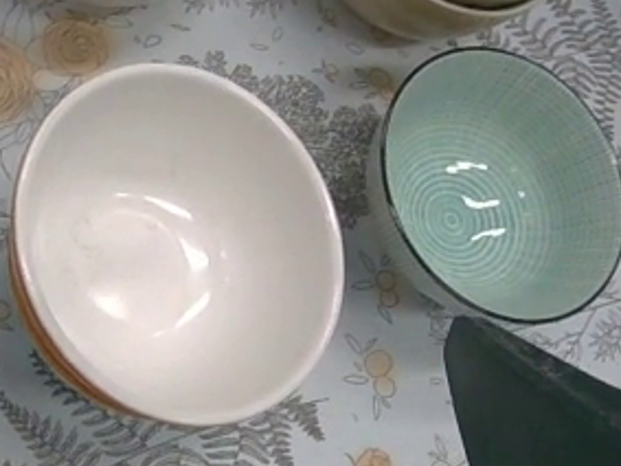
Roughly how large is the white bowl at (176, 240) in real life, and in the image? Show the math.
True size ~ 11.4 cm
Edge pixels: (176, 67), (176, 423)
Apparent size = 423 - 67 = 356 px
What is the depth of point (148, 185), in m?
0.315
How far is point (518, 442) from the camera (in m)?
0.117
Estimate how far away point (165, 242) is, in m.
0.319
